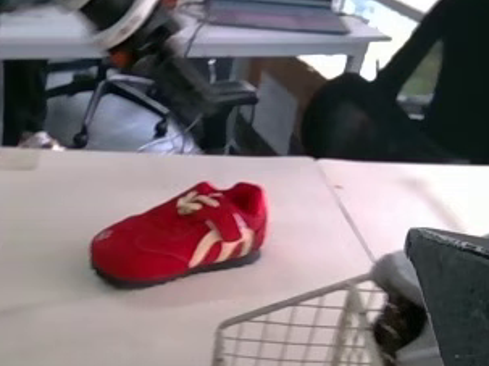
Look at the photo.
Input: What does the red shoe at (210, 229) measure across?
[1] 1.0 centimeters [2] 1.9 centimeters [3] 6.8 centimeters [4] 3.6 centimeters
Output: [3] 6.8 centimeters
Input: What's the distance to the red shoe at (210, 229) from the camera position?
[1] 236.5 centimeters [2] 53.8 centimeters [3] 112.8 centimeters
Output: [2] 53.8 centimeters
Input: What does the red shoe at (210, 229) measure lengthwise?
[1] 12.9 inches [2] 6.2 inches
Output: [2] 6.2 inches
